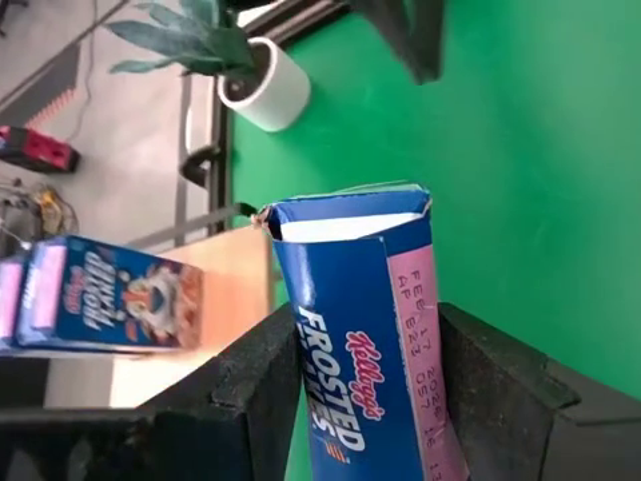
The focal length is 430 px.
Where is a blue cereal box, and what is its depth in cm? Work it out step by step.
Pixel: (110, 295)
Opposite edges: (24, 289), (200, 301)
Apparent size = sqrt((200 - 24)^2 + (301 - 289)^2) = 176 px
Physical size: about 12.7 cm
Depth = focal length * physical size / apparent size = 430 * 12.7 / 176 = 31.0 cm
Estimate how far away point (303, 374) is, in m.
0.095
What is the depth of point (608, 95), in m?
0.380
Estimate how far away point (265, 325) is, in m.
0.090
